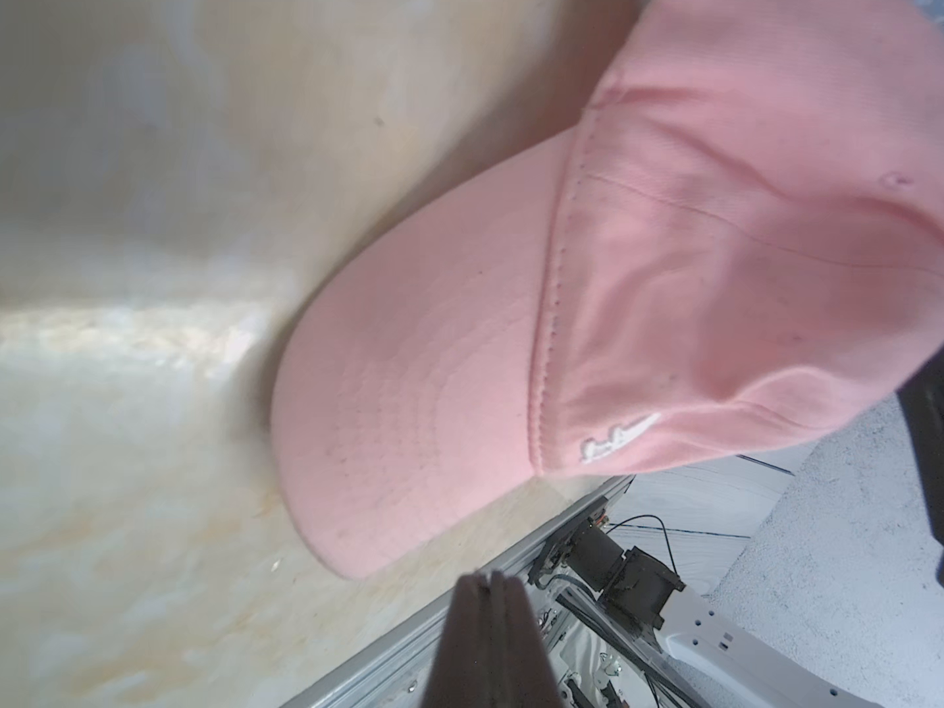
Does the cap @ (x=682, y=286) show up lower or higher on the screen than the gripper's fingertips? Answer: higher
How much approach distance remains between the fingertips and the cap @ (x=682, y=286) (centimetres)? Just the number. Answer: 5.2
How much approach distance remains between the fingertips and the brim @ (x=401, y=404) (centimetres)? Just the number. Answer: 3.7
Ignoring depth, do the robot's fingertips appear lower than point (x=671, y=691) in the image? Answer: nope
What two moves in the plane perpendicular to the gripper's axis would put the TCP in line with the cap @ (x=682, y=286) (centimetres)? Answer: right 5.7 / up 4.4
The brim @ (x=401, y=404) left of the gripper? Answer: yep
